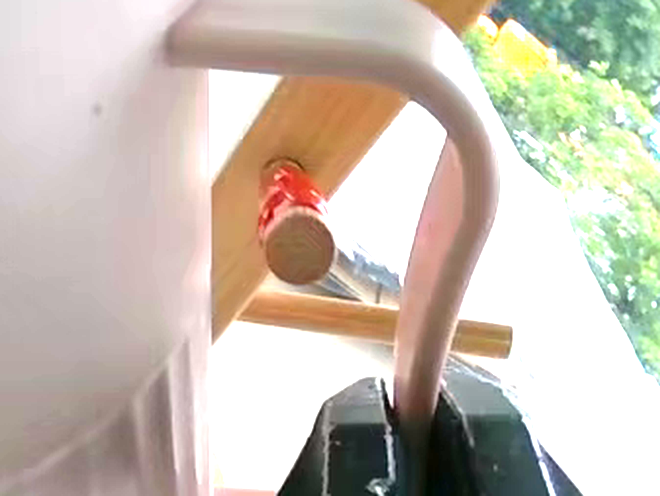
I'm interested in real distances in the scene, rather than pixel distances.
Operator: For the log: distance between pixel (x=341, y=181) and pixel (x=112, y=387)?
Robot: 7.0 centimetres
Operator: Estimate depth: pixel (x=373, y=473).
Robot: 7.1 centimetres
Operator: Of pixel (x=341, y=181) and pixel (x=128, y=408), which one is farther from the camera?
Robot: Pixel (x=341, y=181)
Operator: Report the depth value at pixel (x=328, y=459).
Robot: 7.4 centimetres
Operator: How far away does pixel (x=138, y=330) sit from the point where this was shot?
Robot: 7.8 centimetres
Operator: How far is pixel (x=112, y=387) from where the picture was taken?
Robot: 7.8 centimetres
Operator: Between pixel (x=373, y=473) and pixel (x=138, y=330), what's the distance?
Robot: 2.8 centimetres
